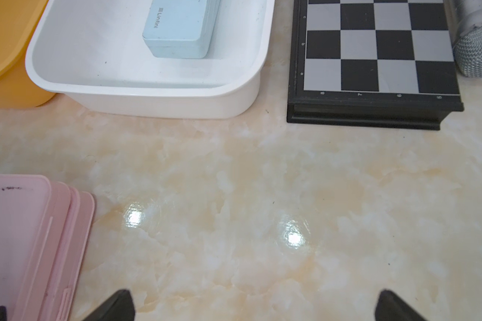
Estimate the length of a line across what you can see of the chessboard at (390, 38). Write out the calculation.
Physical size: about 15.9 cm
Endpoints: (293, 34), (450, 42)
Size in the image = sqrt((450 - 293)^2 + (42 - 34)^2) = 157 px
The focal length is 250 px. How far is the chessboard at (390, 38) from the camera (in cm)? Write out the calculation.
Depth = focal length * physical size / size in the image = 250 * 15.9 / 157 = 25.3 cm
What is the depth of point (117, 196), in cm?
27.5
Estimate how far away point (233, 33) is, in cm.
33.0
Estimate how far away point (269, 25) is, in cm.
23.7
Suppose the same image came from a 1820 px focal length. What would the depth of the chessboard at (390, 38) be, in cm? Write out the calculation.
Depth = focal length * physical size / size in the image = 1820 * 15.9 / 157 = 184.3 cm
